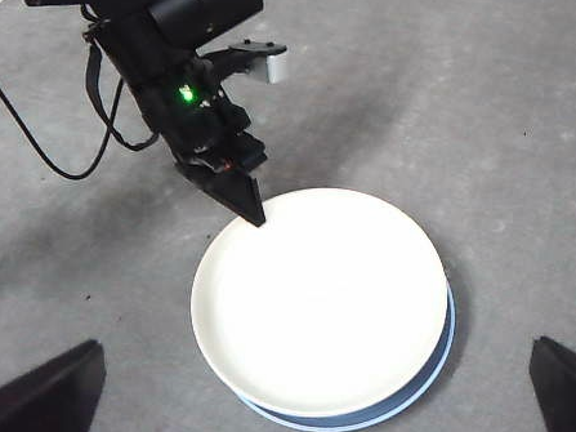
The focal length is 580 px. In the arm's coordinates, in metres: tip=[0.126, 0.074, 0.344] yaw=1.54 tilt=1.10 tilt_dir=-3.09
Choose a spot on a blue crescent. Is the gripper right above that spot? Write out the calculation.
Blue crescent: at (429, 374)
Going straight down, the gripper lands: below the image
Gap right in the image ≈ 0.039 m
Gap up in the image ≈ 0.145 m
Image right, in the arm's axes = (cos(yaw), sin(yaw)) = (cos(1.54), sin(1.54)) = (0.031, 1.000)
Image up, in the arm's axes = (-sin(yaw), cos(yaw)) = (-1.000, 0.031)
Move = gap right × image right + gap up × image up = 0.039 × (0.031, 1.000) + 0.145 × (-1.000, 0.031) = (-0.144, 0.043) m
New position = tip + move = (0.126, 0.074) + (-0.144, 0.043) = (-0.018, 0.117) m
Distance to move = √((-0.144)² + 0.043²) = 0.150 m
Lined up (within 0.02 m)? 0.150 ≥ 0.02, so no
